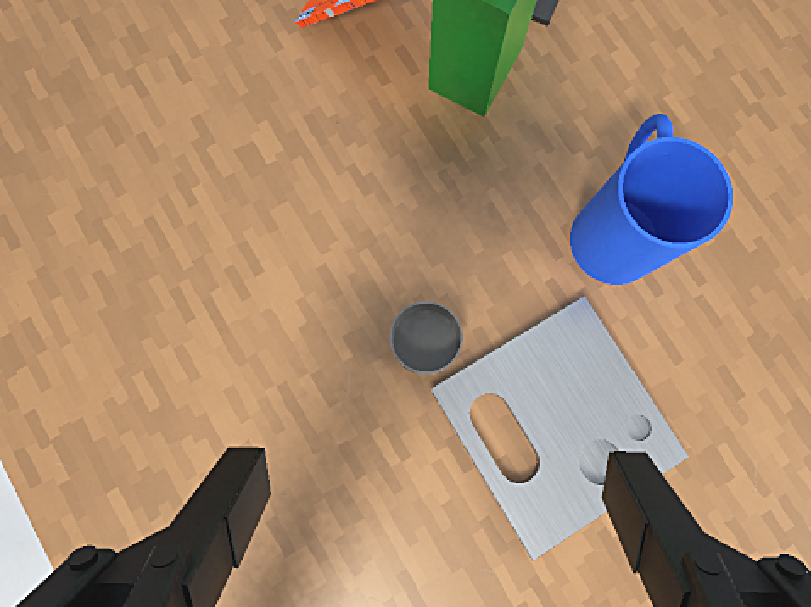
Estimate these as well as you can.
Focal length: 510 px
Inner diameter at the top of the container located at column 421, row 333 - 5 cm
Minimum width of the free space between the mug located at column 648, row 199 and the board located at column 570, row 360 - 2 cm
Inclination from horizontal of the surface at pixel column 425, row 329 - 0 deg
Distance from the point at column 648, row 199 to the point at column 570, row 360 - 14 cm
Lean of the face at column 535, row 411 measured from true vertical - 90 deg
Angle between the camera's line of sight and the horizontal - 79 deg
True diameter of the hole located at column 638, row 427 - 2 cm
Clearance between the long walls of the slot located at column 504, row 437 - 3 cm
